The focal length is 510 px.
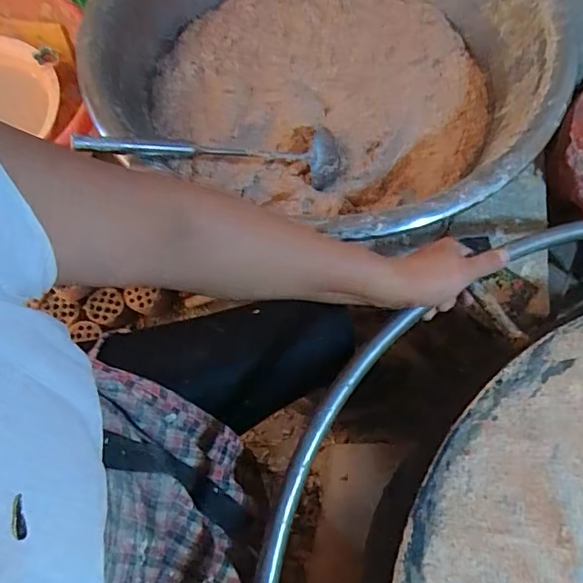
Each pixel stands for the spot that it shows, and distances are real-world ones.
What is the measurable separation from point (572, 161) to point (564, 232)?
0.234 m

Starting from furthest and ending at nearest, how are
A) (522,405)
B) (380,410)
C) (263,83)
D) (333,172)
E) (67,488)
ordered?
(380,410) → (263,83) → (333,172) → (522,405) → (67,488)

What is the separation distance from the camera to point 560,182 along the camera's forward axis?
75.5 centimetres

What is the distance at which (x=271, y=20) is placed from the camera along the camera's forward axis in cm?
82.0

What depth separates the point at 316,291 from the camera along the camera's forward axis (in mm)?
459

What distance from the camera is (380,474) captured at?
3.866 ft

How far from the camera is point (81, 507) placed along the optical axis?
11.20 inches

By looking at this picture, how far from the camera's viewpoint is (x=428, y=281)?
47.0 cm

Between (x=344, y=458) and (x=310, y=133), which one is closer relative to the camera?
(x=310, y=133)

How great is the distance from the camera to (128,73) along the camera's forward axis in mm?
760

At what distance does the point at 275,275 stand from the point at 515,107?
46.2cm

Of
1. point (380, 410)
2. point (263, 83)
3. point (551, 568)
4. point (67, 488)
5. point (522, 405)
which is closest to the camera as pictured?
point (67, 488)

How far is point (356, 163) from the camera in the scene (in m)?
0.745

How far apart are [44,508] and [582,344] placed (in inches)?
16.91

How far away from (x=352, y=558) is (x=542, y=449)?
0.869 meters

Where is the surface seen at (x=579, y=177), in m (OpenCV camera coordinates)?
(0.392, -0.155, 0.700)

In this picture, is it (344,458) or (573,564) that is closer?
(573,564)

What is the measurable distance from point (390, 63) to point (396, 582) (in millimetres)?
684

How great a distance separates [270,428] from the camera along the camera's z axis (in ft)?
4.160

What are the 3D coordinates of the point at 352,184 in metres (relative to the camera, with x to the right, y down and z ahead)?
(0.088, -0.153, 0.739)

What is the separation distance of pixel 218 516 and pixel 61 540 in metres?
0.325

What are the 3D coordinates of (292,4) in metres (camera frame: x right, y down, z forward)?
(0.002, -0.460, 0.822)
